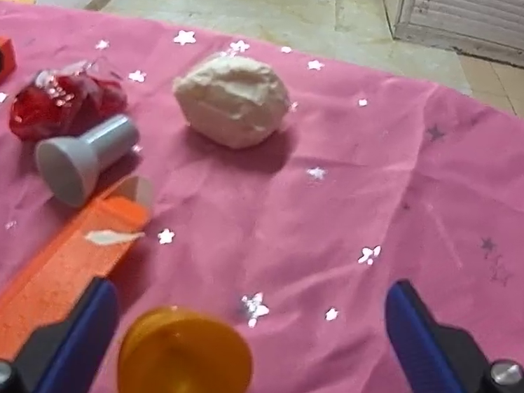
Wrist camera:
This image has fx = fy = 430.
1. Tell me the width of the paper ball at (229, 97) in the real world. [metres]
I'd put it at 0.049 metres.
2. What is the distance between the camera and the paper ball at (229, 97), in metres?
Roughly 0.203 metres.
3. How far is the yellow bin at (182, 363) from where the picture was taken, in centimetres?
Around 11.3 centimetres.
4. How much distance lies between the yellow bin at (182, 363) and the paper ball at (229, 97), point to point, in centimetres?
Roughly 12.8 centimetres in a straight line.
